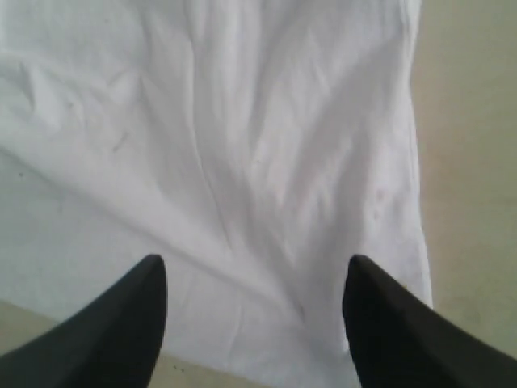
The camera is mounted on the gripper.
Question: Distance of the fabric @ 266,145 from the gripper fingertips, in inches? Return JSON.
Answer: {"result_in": 4.5}

